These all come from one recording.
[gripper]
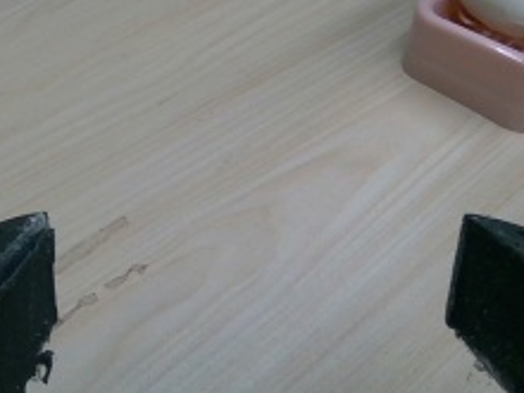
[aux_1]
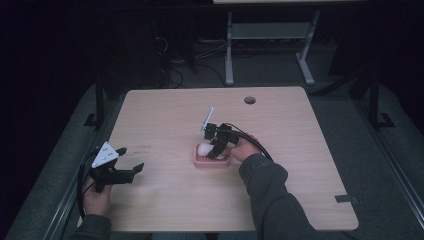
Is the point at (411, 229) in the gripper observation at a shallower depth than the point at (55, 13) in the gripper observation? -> Yes
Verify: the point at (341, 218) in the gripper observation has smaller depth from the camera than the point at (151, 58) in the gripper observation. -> Yes
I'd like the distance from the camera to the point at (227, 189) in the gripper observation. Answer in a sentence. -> From the lens, the point at (227, 189) in the gripper observation is about 9.3 in away.
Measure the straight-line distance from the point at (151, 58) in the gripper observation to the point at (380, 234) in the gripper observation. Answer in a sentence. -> The distance of the point at (151, 58) in the gripper observation from the point at (380, 234) in the gripper observation is about 6.8 in.
